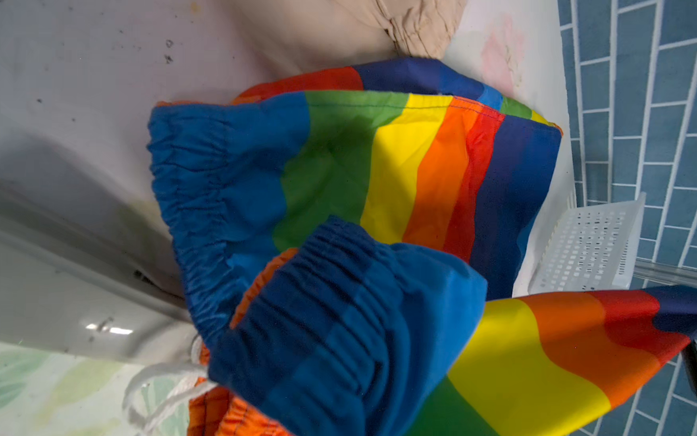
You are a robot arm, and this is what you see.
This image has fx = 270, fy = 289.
[INFO] point (x=178, y=46)/point (x=386, y=6) farther from lens: Point (x=386, y=6).
[INFO] point (x=122, y=173)/point (x=488, y=128) farther from lens: Point (x=488, y=128).
[INFO] real distance point (x=78, y=359) to point (x=488, y=128): 34.6 centimeters.
[INFO] camera range to point (x=78, y=359): 11.5 centimeters.
[INFO] direct distance point (x=386, y=6)–point (x=178, y=46): 11.5 centimeters.
[INFO] distance camera to point (x=134, y=126): 11.7 centimeters.
[INFO] point (x=588, y=383) depth estimate: 13.4 centimeters.
[INFO] point (x=122, y=173)–point (x=588, y=383) distance: 24.1 centimeters.
